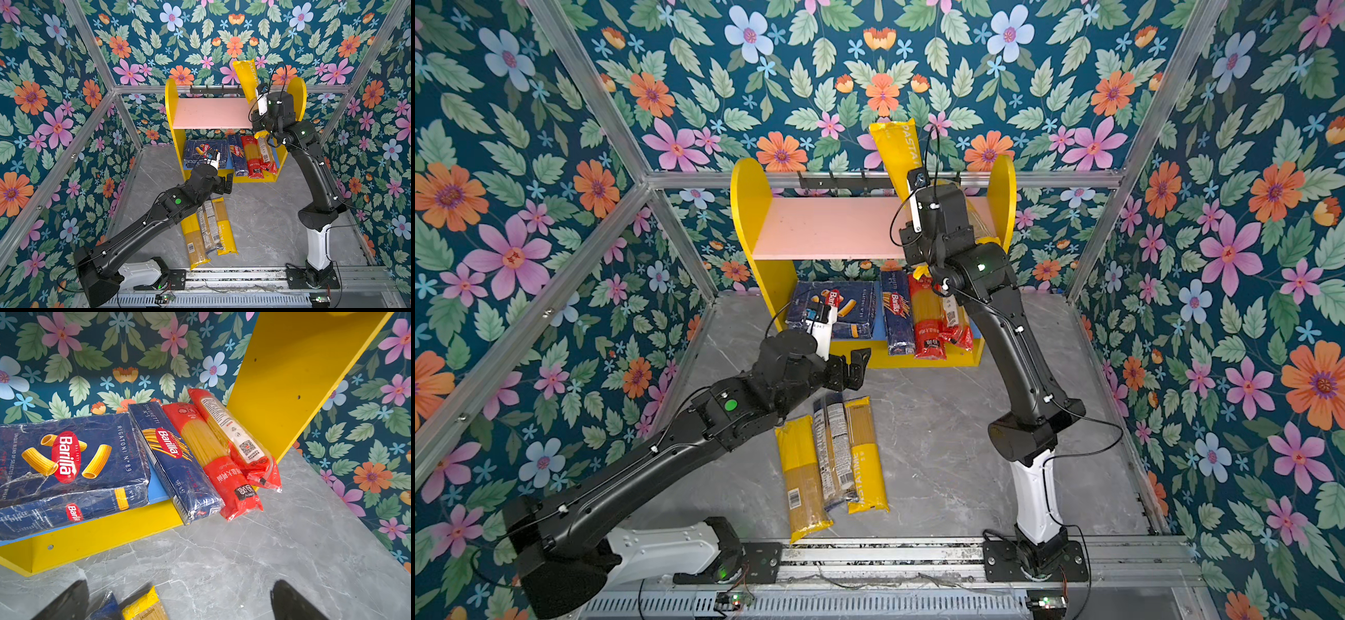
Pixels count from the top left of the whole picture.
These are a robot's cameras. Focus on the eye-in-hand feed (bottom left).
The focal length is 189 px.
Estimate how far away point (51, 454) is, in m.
0.255
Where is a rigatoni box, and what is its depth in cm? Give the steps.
Pixel: (53, 458)
Opposite edges: (47, 421), (56, 527)
Size in the image = sqrt((56 - 47)^2 + (527 - 421)^2) = 106 px
Real size: about 15.3 cm
Distance from the camera = focal length * real size / size in the image = 189 * 15.3 / 106 = 27.3 cm
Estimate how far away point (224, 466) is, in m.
0.322
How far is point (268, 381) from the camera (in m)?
0.371
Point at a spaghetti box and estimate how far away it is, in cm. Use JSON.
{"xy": [174, 458], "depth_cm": 31.1}
